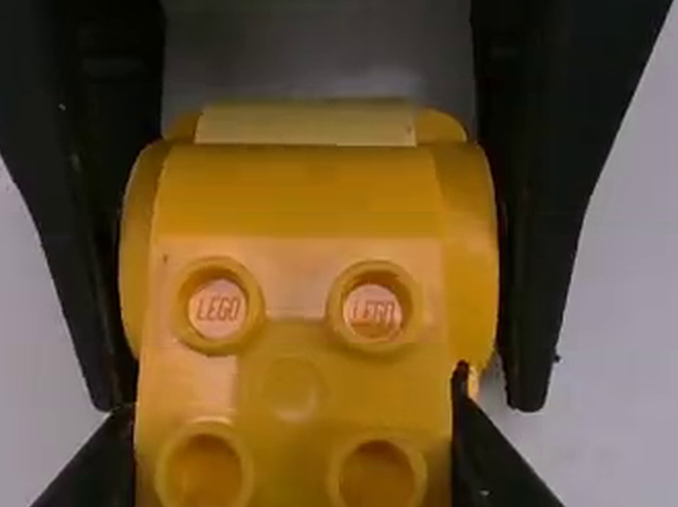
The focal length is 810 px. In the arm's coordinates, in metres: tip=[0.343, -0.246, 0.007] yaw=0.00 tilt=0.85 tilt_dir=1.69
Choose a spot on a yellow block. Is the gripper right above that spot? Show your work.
Yellow block: pixel (309, 259)
Where the gripper would land: (292, 444)
Offset right in the picture ≈ 0.004 m
Offset up in the picture ≈ 0.019 m
Picture right, in the arm's axes = (cos(yaw), sin(yaw)) = (cos(0.00), sin(0.00)) = (1.000, 0.000)
Picture up, in the arm's axes = (-sin(yaw), cos(yaw)) = (0.000, 1.000)
Move = offset right × picture right + offset up × picture up = 0.004 × (1.000, 0.000) + 0.019 × (0.000, 1.000) = (0.004, 0.019) m
Target = tip + move = (0.343, -0.246) + (0.004, 0.019) = (0.347, -0.227) m
Length of the move = √(0.004² + 0.019²) = 0.019 m
Lined up (within 0.02 m)? 0.019 < 0.02, so yes
